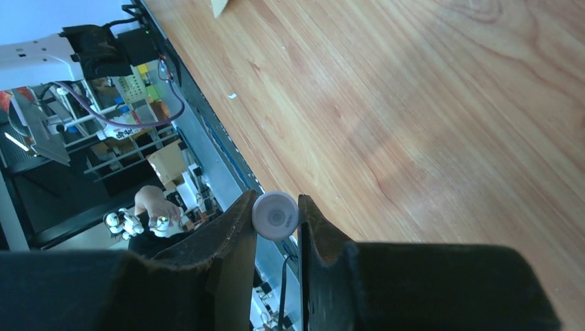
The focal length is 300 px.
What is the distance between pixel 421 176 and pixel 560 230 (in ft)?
0.194

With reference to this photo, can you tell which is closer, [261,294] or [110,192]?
[261,294]

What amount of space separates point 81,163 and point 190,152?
4.134 metres

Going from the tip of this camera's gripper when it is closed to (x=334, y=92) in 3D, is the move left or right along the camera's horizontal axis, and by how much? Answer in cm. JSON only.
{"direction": "right", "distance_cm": 3.4}

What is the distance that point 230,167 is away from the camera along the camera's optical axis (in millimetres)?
553

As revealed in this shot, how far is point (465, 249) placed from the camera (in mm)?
34

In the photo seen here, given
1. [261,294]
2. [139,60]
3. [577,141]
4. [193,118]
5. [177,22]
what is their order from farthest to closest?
[261,294]
[193,118]
[139,60]
[177,22]
[577,141]

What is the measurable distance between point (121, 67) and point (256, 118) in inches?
14.39

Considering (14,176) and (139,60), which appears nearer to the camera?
(139,60)

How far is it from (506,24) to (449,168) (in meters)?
0.065

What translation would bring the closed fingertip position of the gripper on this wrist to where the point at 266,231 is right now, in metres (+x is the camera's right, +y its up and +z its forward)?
(-0.003, -0.009, -0.033)

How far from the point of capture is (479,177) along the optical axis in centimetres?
12.7

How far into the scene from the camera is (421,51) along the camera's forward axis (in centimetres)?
12.3

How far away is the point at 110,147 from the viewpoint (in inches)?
171.60

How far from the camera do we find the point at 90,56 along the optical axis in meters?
0.488

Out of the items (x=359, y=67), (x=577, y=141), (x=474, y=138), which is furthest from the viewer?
(x=359, y=67)

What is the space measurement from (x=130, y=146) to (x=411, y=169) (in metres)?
5.247

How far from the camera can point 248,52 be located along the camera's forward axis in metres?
0.265

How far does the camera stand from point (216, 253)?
0.248ft

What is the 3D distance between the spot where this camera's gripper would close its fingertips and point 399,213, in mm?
86

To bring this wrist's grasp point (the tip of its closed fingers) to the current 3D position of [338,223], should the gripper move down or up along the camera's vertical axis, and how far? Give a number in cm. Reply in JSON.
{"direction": "down", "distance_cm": 3.7}

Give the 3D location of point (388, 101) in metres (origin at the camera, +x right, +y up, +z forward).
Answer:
(0.051, 0.032, 0.151)

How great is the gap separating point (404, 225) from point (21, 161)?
16.887 ft

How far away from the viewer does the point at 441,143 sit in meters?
0.136

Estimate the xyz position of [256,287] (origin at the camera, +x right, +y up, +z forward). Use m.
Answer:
(-0.105, -0.400, 0.951)

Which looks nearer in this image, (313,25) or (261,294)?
(313,25)

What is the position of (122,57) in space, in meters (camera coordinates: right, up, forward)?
(-0.301, 0.192, 0.529)
